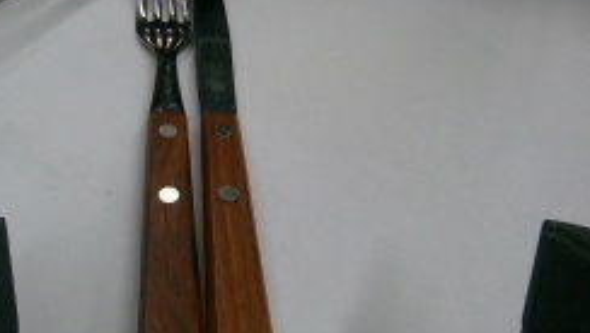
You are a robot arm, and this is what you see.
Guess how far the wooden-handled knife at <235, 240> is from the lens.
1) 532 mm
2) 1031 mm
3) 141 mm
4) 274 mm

3)

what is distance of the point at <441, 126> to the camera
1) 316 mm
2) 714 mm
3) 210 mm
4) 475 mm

3)

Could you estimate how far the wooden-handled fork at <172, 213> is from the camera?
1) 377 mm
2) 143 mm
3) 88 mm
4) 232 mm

2)

